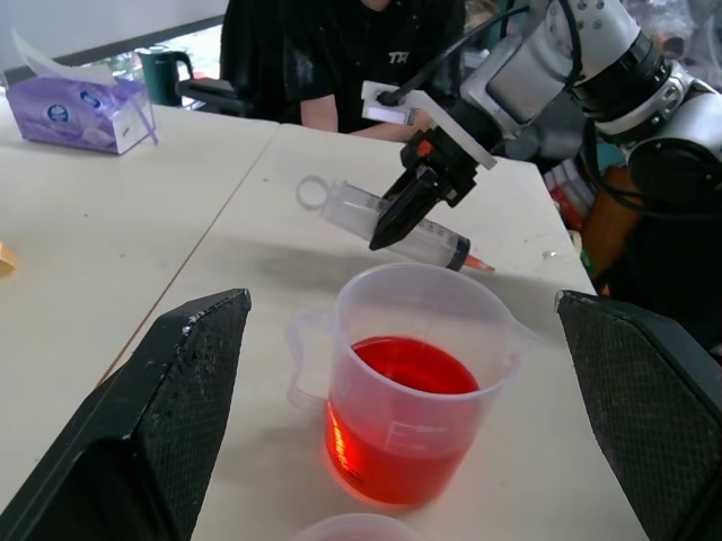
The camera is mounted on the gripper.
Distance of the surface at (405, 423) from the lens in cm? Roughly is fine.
approximately 20 cm
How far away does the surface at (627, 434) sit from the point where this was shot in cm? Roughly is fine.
approximately 7 cm
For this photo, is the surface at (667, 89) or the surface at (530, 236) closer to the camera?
the surface at (667, 89)
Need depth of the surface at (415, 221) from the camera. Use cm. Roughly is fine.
approximately 34 cm
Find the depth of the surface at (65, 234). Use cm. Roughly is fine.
approximately 38 cm
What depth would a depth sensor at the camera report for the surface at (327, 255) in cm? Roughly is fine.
approximately 41 cm
